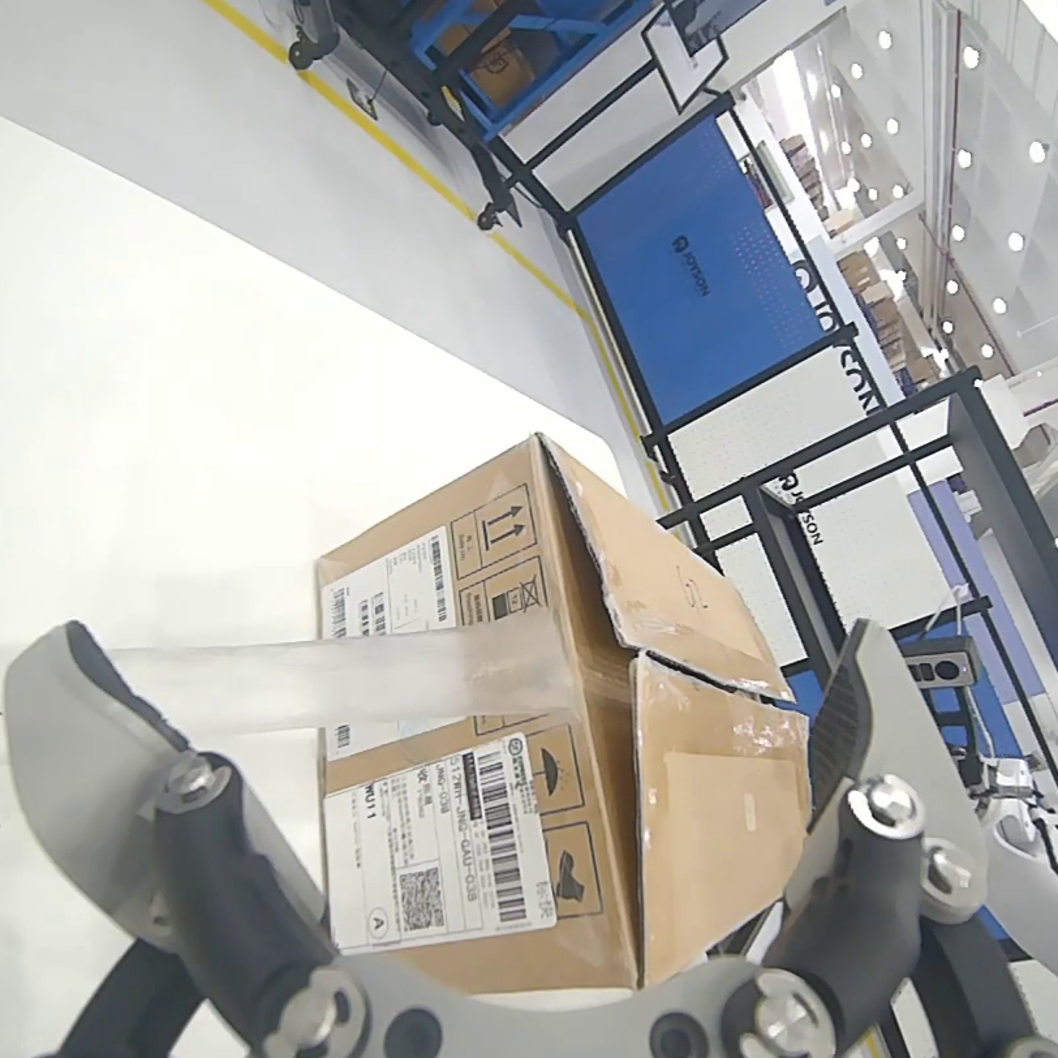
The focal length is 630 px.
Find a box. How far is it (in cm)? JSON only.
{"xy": [601, 841], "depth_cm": 21.7}
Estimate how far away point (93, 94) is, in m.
1.160
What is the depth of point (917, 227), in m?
4.651
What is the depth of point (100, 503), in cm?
27.3
